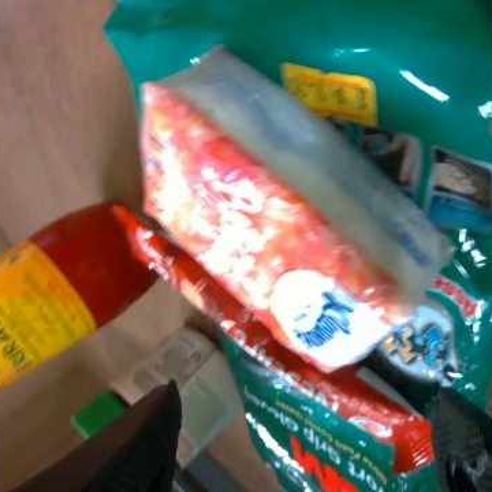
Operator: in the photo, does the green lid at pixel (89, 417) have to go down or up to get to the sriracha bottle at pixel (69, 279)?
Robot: up
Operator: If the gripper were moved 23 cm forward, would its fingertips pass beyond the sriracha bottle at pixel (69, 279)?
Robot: Yep
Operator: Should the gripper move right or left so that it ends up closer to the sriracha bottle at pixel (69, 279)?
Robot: left
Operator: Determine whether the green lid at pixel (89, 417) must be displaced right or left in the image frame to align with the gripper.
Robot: right
